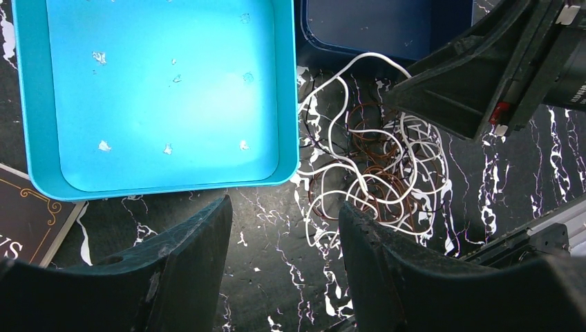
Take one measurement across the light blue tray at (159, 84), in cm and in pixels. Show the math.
Physical span ≈ 18.3 cm
Edge pixels: (22, 101), (296, 90)
Span in pixels = sqrt((296 - 22)^2 + (101 - 90)^2) = 274 px
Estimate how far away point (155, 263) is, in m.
0.07
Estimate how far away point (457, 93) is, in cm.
21.7
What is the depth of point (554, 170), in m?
0.44
